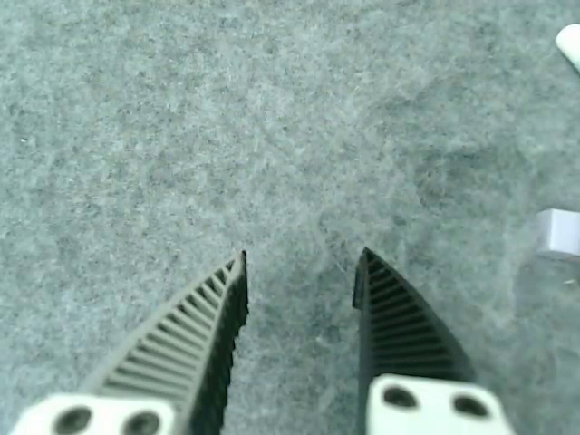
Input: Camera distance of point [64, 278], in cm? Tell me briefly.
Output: The depth of point [64, 278] is 16.5 cm.
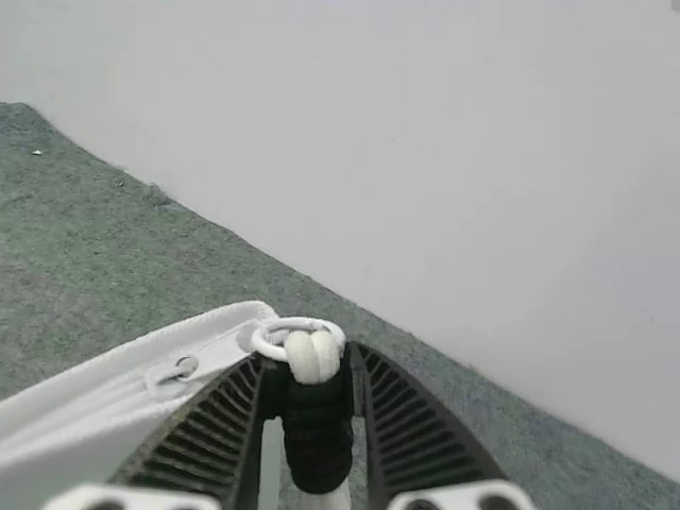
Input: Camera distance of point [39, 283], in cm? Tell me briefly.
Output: The depth of point [39, 283] is 40.7 cm.
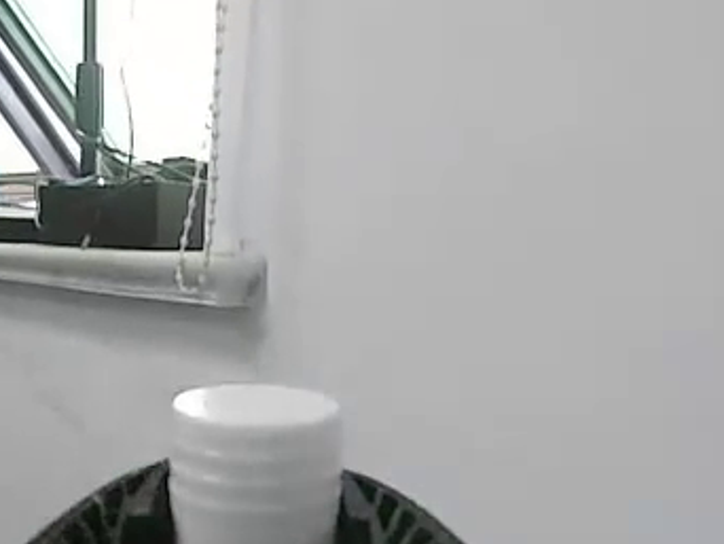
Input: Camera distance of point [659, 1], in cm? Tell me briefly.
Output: The depth of point [659, 1] is 45.5 cm.
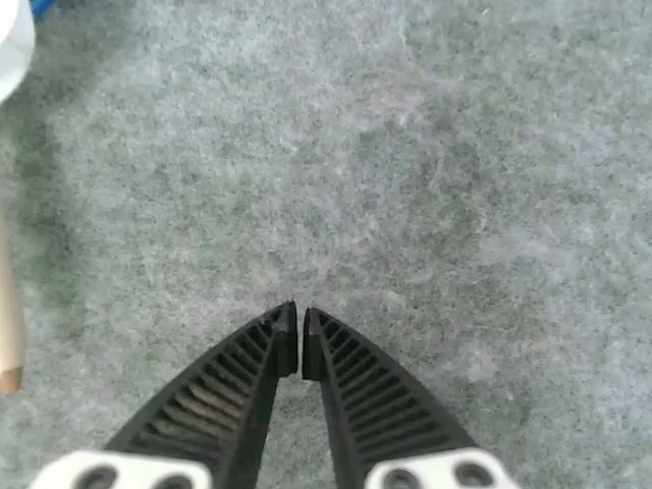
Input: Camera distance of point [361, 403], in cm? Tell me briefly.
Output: The depth of point [361, 403] is 9.5 cm.
